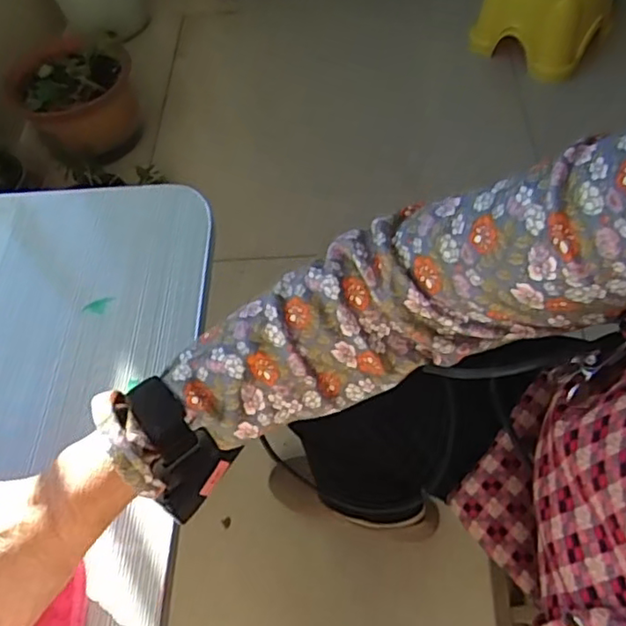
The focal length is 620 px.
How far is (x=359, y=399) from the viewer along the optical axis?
37.4 cm

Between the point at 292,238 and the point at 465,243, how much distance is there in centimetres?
186.8

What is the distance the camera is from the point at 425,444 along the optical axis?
1.662 feet

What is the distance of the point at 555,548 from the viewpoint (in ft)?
1.01

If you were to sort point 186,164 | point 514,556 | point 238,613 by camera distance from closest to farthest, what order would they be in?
point 514,556 < point 238,613 < point 186,164

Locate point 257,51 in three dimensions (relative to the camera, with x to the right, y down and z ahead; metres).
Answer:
(-0.155, -0.735, 1.709)

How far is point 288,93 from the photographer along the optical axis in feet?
6.02

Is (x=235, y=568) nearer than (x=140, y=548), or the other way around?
(x=140, y=548)

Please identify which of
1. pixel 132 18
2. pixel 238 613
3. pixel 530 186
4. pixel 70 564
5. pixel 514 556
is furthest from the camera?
pixel 132 18

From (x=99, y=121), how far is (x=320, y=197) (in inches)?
39.14

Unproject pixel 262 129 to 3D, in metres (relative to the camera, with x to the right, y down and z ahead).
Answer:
(-0.153, -0.562, 1.878)

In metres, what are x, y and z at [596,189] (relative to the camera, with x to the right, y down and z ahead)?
(0.121, -0.053, 0.260)

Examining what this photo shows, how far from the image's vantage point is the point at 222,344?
354 millimetres

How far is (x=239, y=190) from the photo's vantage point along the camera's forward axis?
6.352 ft

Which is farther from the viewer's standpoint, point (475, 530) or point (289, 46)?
point (289, 46)

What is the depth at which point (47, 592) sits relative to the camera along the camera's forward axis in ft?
1.11

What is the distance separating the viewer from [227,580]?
900mm

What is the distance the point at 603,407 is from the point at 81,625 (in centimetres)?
35.7

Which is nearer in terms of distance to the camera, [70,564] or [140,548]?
[70,564]

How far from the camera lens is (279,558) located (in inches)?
36.32

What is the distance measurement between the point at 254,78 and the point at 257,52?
77 mm

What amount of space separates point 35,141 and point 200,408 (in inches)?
46.02
